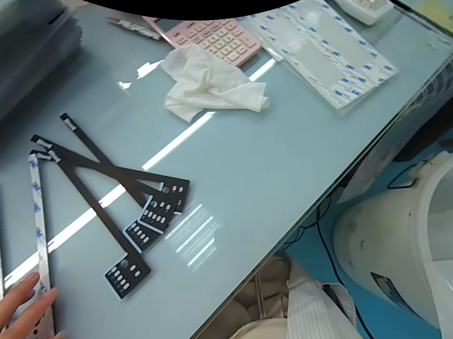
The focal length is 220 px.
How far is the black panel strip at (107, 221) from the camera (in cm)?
27.1
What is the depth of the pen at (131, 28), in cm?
35.8
